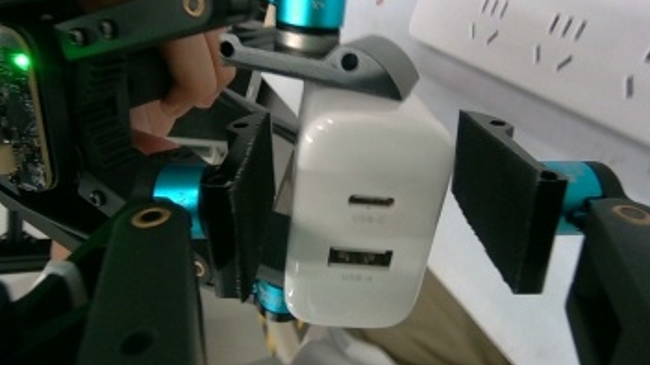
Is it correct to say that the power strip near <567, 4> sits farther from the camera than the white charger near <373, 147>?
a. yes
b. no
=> a. yes
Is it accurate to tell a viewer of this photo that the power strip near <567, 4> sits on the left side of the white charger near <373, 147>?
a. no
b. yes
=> a. no
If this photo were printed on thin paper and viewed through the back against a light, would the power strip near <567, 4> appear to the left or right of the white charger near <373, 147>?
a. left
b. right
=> a. left
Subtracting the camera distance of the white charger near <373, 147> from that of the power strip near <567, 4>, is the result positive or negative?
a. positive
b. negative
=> a. positive
